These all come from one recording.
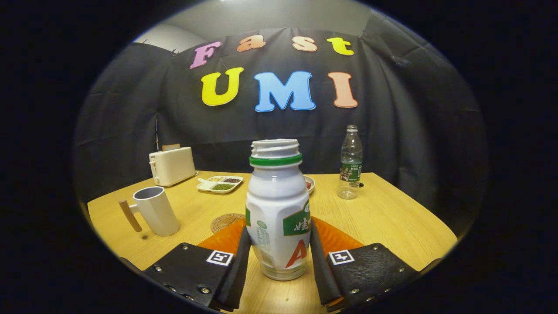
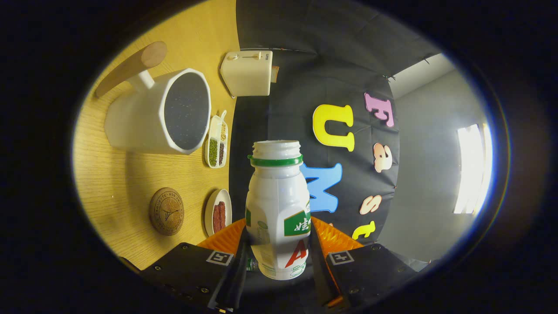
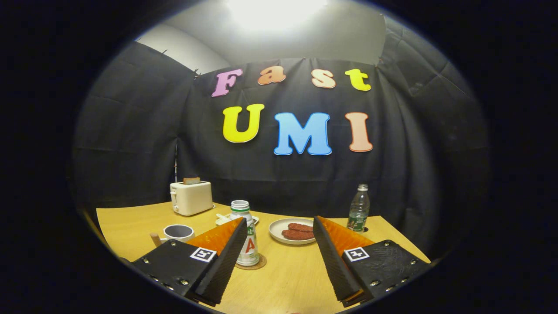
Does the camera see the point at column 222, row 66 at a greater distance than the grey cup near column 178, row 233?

Yep.

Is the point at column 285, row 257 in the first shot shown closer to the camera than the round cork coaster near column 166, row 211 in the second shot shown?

Yep.

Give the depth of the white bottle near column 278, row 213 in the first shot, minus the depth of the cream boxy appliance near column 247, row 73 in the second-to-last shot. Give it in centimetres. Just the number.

-32.4

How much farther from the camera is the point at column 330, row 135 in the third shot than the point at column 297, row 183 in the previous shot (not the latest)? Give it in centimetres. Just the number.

72.7

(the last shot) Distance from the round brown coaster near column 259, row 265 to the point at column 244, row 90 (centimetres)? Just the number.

128.3

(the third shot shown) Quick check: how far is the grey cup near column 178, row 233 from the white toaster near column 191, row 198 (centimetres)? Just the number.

45.6

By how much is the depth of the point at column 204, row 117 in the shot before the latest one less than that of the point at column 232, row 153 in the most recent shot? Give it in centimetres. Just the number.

89.3

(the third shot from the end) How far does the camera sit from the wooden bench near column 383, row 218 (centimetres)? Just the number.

23.9

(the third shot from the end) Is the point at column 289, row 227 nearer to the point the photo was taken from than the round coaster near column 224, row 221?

Yep.

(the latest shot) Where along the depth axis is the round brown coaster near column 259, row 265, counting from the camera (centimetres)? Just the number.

26.7

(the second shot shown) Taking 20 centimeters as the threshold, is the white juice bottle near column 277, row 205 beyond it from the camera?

Nope.

